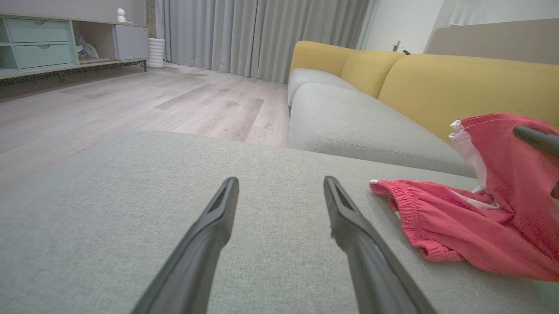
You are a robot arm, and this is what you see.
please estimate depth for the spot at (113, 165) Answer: 28.6 centimetres
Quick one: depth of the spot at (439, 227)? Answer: 21.0 centimetres
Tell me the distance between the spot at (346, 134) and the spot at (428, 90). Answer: 70.1 centimetres
